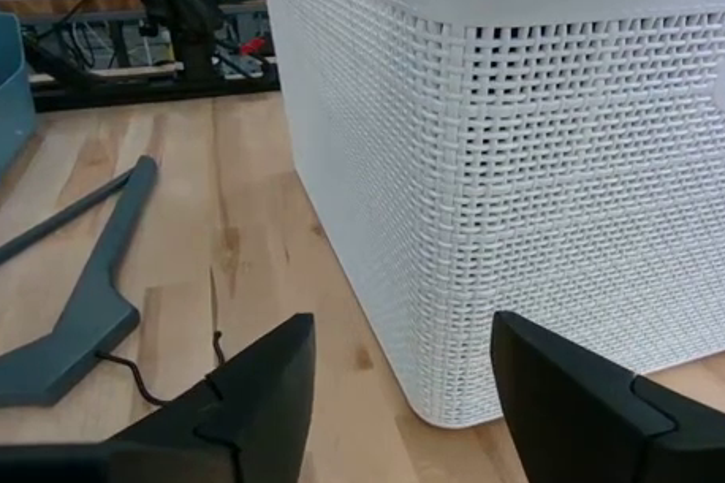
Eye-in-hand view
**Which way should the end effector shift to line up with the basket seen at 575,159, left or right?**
right

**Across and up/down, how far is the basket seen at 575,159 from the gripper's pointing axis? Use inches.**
2.3 right, then 1.0 up

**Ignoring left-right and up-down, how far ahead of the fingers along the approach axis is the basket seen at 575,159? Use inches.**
3.1

